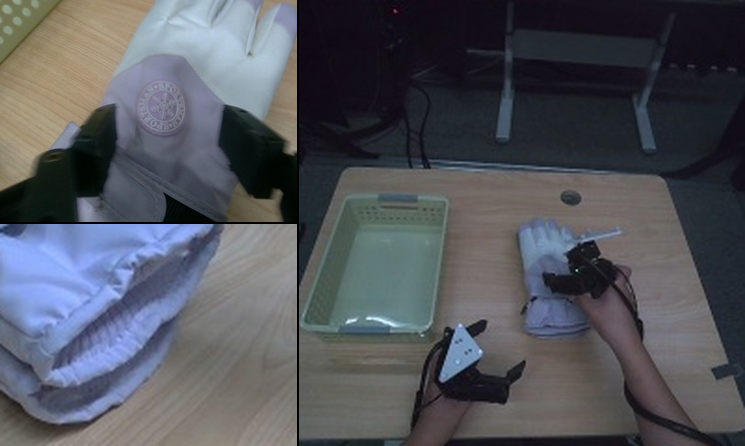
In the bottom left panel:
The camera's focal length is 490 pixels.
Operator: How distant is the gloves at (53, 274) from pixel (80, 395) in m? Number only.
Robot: 0.050
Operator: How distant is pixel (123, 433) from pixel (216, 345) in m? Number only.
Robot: 0.092
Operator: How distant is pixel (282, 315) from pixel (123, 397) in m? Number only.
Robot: 0.140
